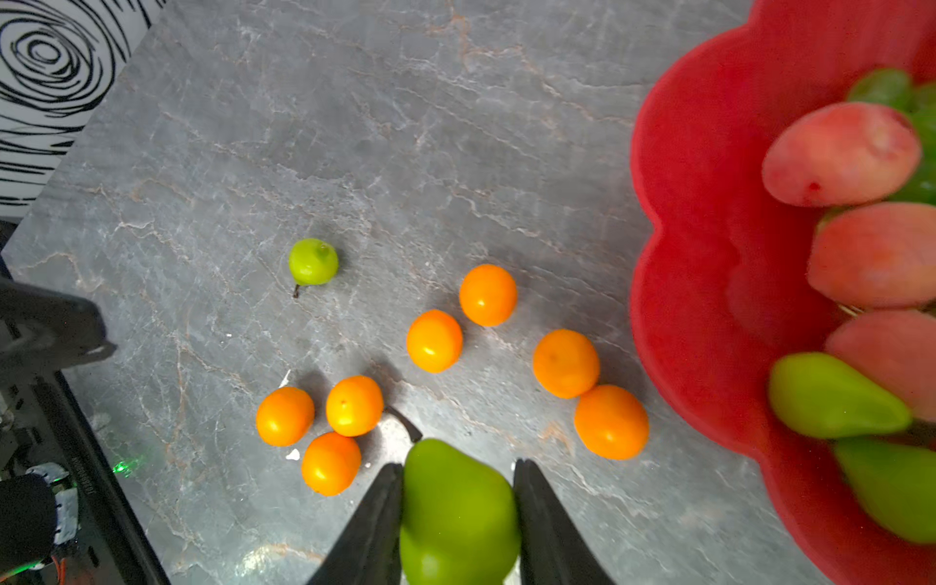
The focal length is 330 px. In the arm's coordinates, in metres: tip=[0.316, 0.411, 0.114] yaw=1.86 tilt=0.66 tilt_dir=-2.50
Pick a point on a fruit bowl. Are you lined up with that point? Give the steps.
Fruit bowl: pixel (726, 307)
Going straight down, the gripper lands at: (460, 478)
Offset right in the picture ~ 0.112 m
Offset up in the picture ~ 0.054 m
Picture right, in the arm's axes = (cos(yaw), sin(yaw)) = (cos(1.86), sin(1.86)) = (-0.285, 0.958)
Picture up, in the arm's axes = (-sin(yaw), cos(yaw)) = (-0.958, -0.285)
Move = offset right * picture right + offset up * picture up = 0.112 * (-0.285, 0.958) + 0.054 * (-0.958, -0.285) = (-0.084, 0.092) m
New position = tip + move = (0.316, 0.411) + (-0.084, 0.092) = (0.232, 0.503) m
Distance to move = sqrt((-0.084)**2 + 0.092**2) = 0.125 m
Lined up (within 0.02 m)? 0.125 >= 0.02, so no
